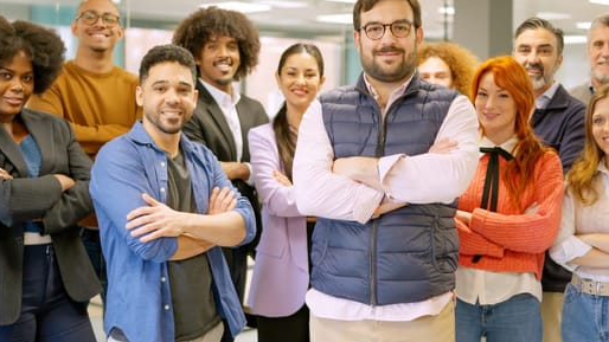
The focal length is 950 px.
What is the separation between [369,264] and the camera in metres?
2.87

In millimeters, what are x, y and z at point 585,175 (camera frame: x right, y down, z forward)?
(998, 17, 3347)

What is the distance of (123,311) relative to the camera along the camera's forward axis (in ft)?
9.75

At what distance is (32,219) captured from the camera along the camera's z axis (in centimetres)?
329

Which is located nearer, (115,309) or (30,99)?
(115,309)

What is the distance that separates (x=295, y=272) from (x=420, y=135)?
3.23 feet

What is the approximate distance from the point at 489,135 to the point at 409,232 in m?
0.73

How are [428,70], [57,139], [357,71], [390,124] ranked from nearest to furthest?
[390,124] → [57,139] → [428,70] → [357,71]

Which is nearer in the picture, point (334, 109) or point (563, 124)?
point (334, 109)

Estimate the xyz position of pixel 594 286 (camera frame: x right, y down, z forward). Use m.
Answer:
(1.01, 0.40, 3.28)

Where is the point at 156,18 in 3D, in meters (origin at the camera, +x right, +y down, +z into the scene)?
(-0.89, -0.92, 5.74)

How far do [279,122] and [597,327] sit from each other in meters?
1.47

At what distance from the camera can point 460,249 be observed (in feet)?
10.9

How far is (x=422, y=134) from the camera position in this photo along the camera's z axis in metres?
2.94

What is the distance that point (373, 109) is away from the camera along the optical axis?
2.98 meters

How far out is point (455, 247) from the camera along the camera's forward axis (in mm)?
2993

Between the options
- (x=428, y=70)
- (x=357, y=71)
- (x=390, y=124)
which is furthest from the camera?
(x=357, y=71)

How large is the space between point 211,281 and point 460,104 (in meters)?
1.00

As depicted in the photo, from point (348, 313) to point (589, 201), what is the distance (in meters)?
1.03

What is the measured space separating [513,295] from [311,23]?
156 inches

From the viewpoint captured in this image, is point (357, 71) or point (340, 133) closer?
point (340, 133)

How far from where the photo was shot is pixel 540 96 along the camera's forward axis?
12.6 feet

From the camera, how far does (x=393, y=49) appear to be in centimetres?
297
